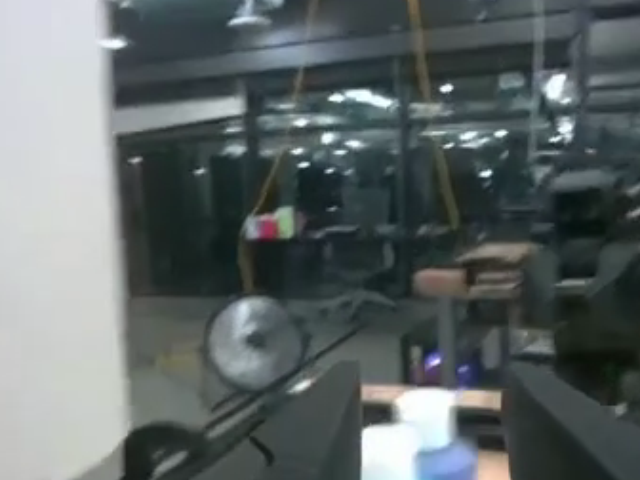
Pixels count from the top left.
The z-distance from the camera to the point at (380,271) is 378.9 cm.
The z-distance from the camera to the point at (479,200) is 359.7 cm.
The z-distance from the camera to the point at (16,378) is 21.7 cm.
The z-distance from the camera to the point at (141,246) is 457.9 cm.
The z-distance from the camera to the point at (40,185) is 22.7 cm.
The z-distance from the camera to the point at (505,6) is 345.8 cm.
